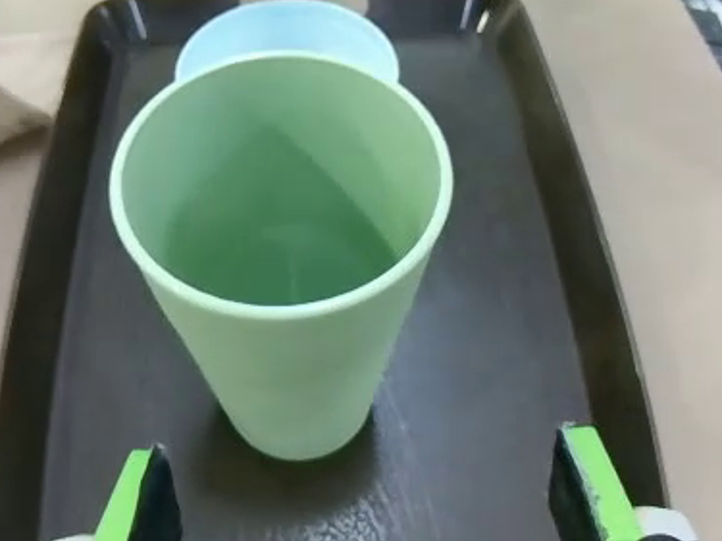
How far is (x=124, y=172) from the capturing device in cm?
17.3

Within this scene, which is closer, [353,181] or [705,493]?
[353,181]

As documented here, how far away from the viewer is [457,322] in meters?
0.33

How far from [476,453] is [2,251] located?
0.26 metres

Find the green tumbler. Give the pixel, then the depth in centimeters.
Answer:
(283, 257), 27.1 centimeters

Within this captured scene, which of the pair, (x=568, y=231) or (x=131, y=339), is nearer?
(x=131, y=339)

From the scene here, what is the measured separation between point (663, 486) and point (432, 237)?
17.8cm

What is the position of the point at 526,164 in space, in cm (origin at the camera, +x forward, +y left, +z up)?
(38.6, -9.4, 5.9)

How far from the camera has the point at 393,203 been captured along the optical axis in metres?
0.22

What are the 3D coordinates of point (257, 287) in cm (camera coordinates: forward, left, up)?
(28.1, 4.2, -0.7)

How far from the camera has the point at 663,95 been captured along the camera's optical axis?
0.43 meters

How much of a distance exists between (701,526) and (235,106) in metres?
0.27

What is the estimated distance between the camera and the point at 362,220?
0.24 metres

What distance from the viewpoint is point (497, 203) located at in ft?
1.21

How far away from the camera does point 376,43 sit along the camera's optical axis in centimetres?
35.0

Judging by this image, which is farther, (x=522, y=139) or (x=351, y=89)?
(x=522, y=139)

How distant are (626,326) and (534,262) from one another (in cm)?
6.5

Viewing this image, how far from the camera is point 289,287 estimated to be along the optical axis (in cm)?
28.7

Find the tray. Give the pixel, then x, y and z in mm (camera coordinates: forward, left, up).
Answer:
[543,335], at (330, -88, -32)
